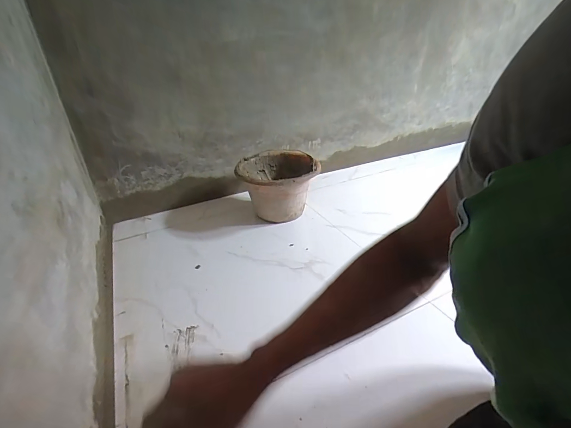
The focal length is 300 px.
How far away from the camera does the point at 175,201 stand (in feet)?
3.541

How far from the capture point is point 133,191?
1.005 metres

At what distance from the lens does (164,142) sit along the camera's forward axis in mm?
982

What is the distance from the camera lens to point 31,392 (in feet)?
0.967

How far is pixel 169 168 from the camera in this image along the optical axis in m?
1.026

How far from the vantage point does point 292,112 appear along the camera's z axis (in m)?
1.161

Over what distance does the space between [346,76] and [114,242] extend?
1.050m

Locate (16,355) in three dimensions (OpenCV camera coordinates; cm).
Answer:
(-25.5, 13.4, 28.8)

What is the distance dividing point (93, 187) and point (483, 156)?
1.031 metres

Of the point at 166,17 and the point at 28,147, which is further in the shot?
the point at 166,17

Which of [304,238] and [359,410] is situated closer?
[359,410]

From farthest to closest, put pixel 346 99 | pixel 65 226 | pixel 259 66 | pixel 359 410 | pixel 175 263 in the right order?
pixel 346 99
pixel 259 66
pixel 175 263
pixel 65 226
pixel 359 410

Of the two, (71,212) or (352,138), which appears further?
(352,138)

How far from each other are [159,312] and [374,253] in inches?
19.39

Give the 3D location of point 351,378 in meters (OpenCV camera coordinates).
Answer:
(0.107, 0.268, 0.496)

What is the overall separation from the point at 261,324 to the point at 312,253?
0.258 meters

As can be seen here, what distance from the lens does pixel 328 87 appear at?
1.223 metres

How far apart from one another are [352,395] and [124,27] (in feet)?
3.540

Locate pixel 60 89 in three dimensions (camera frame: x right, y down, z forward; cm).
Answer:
(-60.3, -33.4, 81.7)

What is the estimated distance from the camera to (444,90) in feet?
4.994

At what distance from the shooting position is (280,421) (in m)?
0.450

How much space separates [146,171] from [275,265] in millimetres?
555

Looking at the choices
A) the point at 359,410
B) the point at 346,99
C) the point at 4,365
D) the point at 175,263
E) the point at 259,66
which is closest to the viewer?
the point at 4,365
